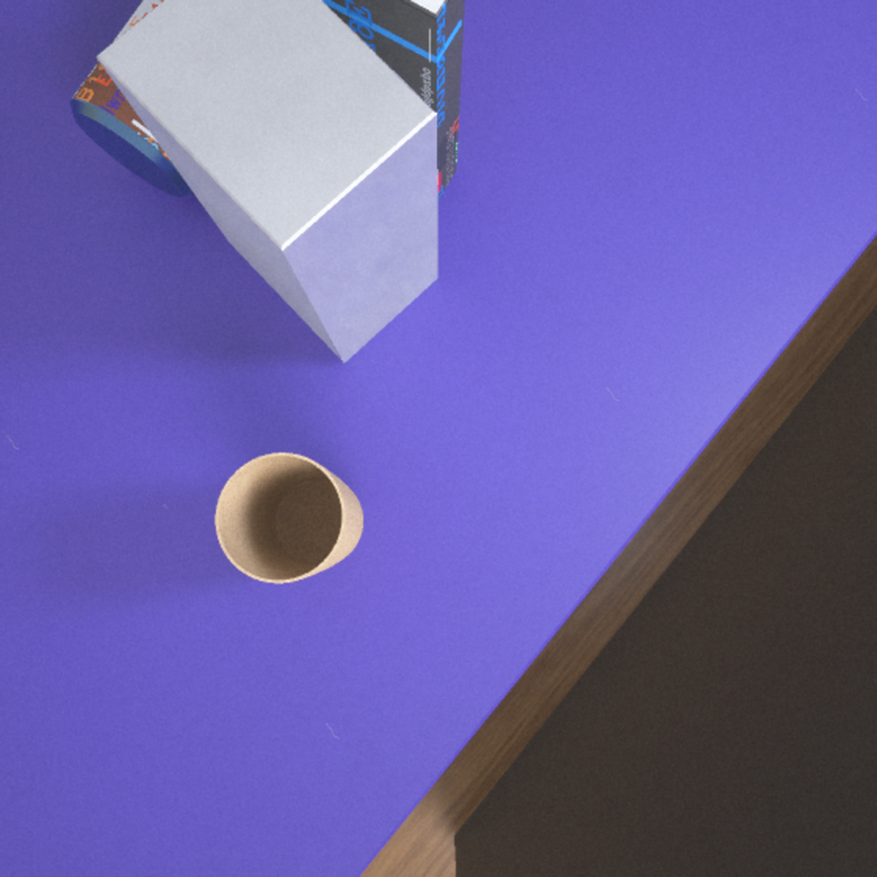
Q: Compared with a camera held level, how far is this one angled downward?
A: 82 deg
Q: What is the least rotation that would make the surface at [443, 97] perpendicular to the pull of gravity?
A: 90 deg
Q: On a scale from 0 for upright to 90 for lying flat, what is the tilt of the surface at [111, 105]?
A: 88 deg
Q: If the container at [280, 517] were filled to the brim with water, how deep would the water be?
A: 3.4 in
